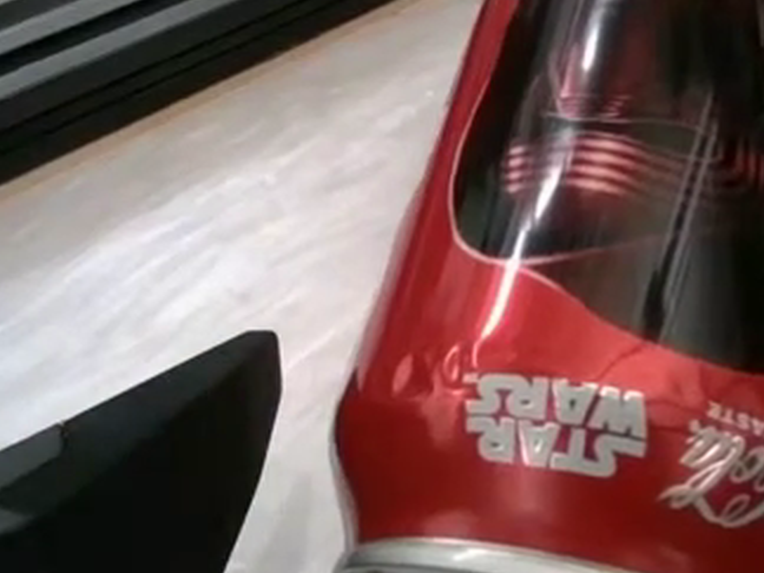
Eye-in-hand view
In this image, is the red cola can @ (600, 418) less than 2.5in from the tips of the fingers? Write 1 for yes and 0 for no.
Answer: 1
